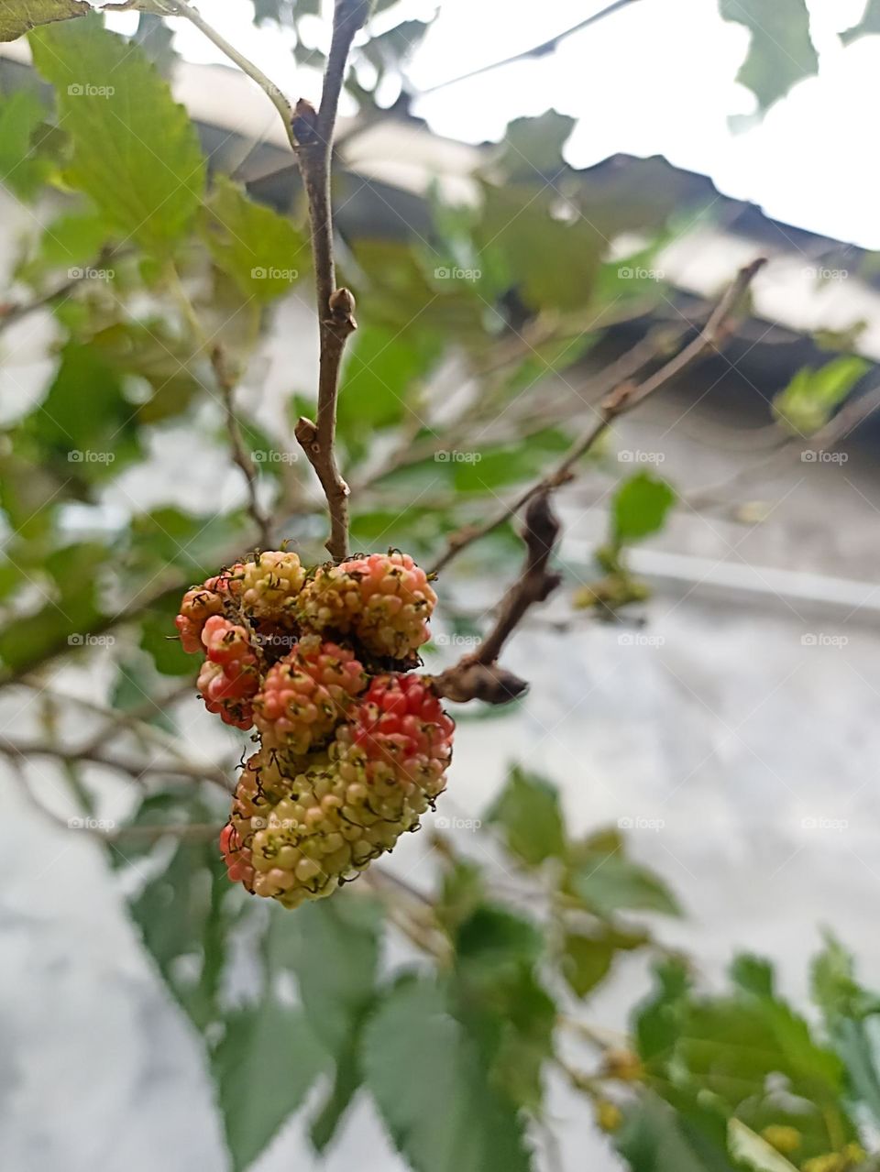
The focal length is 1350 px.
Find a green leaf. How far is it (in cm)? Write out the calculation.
Location: (122, 131)
Edge pixels: (66, 26), (178, 236)
Size in the image = sqrt((178 - 66)^2 + (236 - 26)^2) = 238 px
True size: about 3.2 cm
Distance = focal length * true size / size in the image = 1350 * 3.2 / 238 = 18.2 cm
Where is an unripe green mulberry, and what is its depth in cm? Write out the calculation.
Location: (371, 603)
Edge pixels: (300, 593), (432, 612)
Size in the image = sqrt((432 - 300)^2 + (612 - 593)^2) = 133 px
True size: about 1.2 cm
Distance = focal length * true size / size in the image = 1350 * 1.2 / 133 = 12.2 cm
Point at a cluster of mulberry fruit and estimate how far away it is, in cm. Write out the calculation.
Location: (320, 713)
Edge pixels: (295, 554), (327, 892)
Size in the image = sqrt((327 - 295)^2 + (892 - 554)^2) = 340 px
True size: about 3.2 cm
Distance = focal length * true size / size in the image = 1350 * 3.2 / 340 = 12.7 cm
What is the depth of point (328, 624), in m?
0.127
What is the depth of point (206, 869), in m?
0.260
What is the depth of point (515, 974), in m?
0.251
